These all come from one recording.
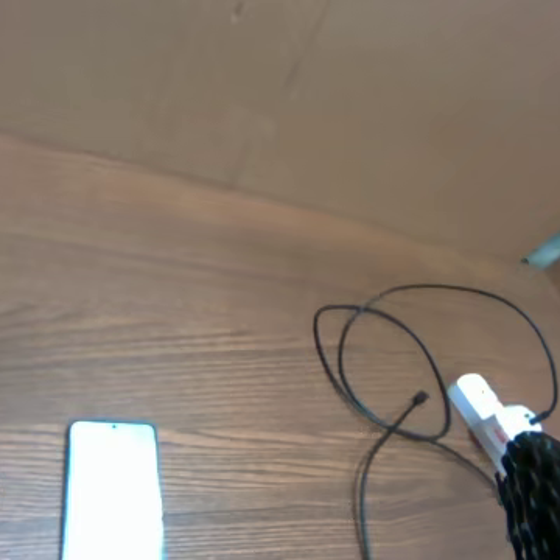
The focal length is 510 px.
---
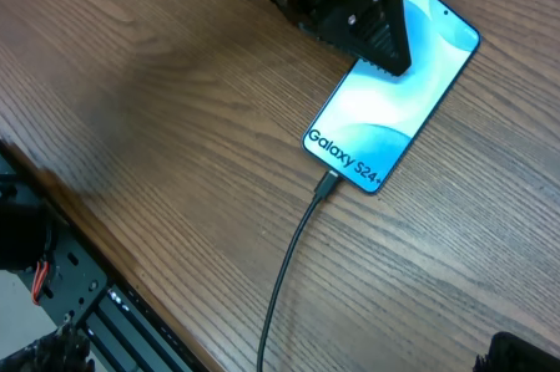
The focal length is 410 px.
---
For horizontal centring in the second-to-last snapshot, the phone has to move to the right.
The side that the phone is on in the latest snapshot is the right.
